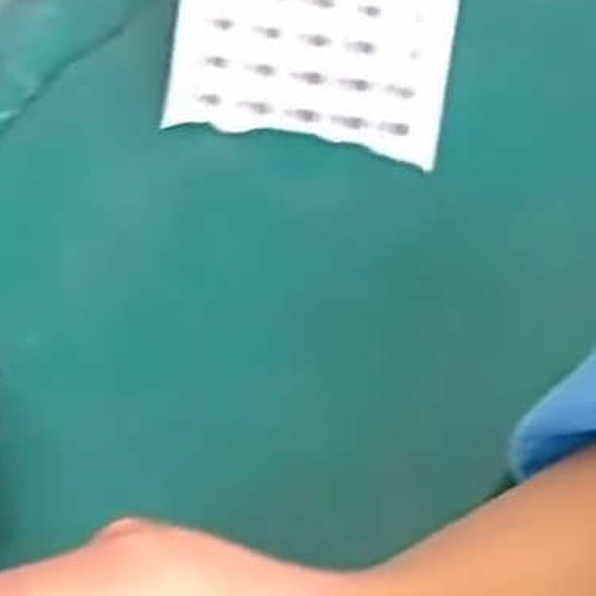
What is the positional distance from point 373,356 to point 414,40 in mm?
116

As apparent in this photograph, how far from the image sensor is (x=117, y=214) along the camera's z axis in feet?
1.305

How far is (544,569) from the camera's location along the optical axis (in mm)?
294

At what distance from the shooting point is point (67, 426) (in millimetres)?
354

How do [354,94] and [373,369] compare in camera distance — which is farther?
[354,94]

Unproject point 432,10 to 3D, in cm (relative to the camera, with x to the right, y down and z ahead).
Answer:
(4.5, -9.7, 42.4)

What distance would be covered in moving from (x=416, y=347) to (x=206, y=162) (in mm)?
93

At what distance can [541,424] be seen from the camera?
1.061 ft

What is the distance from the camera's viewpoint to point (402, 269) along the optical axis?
394mm

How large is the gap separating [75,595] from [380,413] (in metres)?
0.112

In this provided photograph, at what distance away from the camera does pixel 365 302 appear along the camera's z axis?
38.4 centimetres

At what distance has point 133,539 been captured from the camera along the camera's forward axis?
0.287m

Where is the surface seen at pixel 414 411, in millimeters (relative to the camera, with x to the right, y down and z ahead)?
(33, 32, 359)

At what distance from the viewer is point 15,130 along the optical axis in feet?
1.373

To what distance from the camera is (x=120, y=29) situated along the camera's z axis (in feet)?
1.443

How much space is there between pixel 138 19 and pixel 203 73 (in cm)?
3.9

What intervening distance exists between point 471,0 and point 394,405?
0.163 m

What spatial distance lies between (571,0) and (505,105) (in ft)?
0.172

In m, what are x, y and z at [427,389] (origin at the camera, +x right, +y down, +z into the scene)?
(0.038, 0.026, 0.365)
